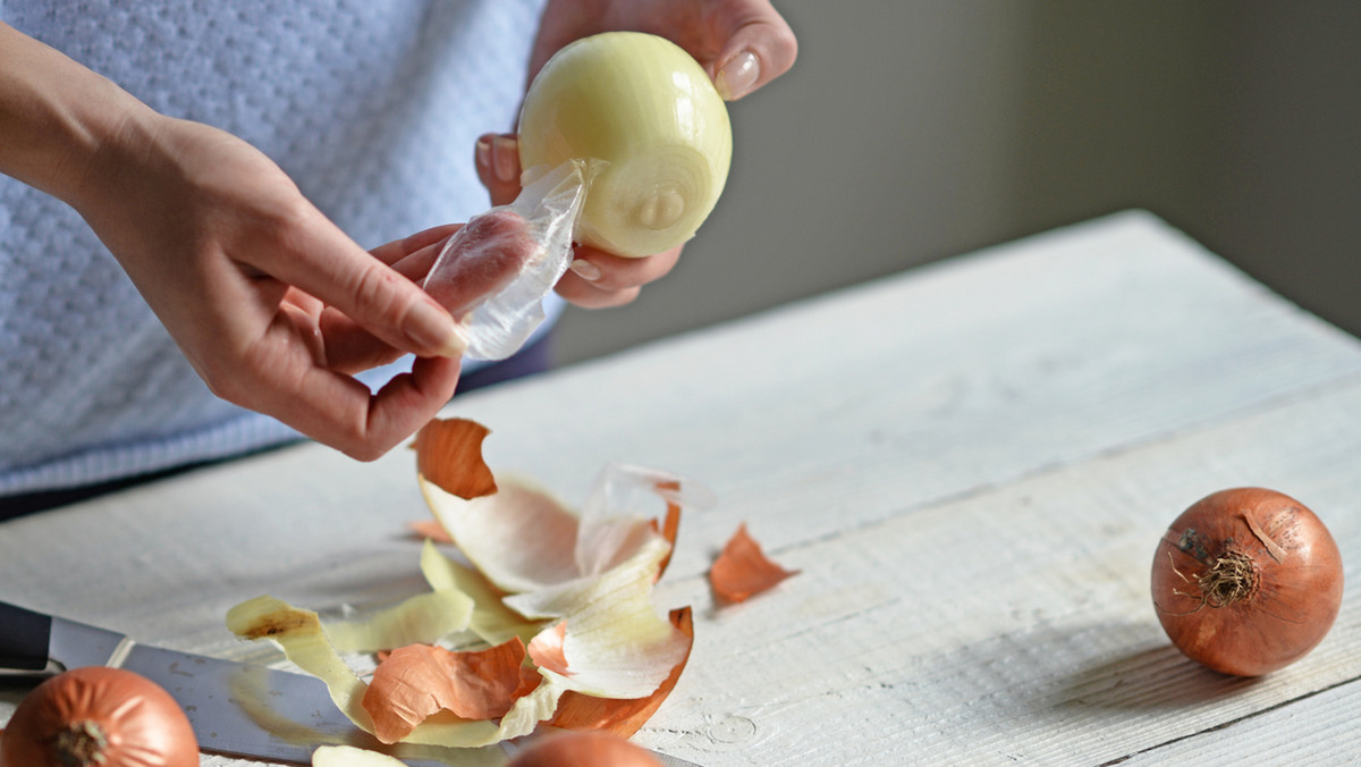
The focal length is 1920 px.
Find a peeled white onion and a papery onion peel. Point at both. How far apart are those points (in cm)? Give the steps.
Peeled white onion: at (632, 137), depth ≈ 64.5 cm
Papery onion peel: at (744, 570), depth ≈ 73.4 cm
Offset in the image plane ≈ 15.9 cm
Depth offset = 73.4 - 64.5 = 8.9 cm
Total distance = √(offset in the image plane² + depth offset²) = √(15.9² + 8.9²) = 18.2 cm
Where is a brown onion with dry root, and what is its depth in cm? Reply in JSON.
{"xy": [1247, 581], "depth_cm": 64.1}
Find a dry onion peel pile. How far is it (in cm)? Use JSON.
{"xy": [509, 616], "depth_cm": 71.2}
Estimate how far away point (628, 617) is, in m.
0.692
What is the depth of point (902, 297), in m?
0.956
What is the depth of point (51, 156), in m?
0.610
